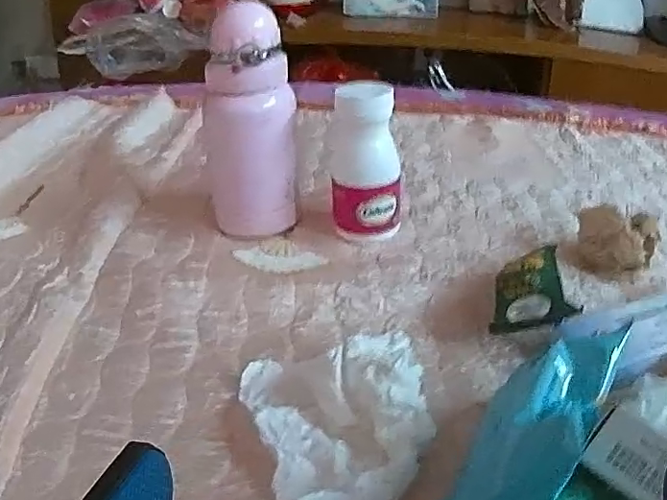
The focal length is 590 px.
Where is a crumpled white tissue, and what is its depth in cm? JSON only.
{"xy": [345, 433], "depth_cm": 25.9}
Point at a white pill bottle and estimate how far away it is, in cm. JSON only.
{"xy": [367, 164], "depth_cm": 38.4}
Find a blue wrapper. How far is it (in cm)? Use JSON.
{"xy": [523, 447], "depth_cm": 20.4}
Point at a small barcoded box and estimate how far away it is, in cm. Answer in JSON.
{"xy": [624, 462], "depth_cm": 19.9}
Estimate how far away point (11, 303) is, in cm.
33.3
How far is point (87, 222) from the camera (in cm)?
42.0
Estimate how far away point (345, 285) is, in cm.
37.1
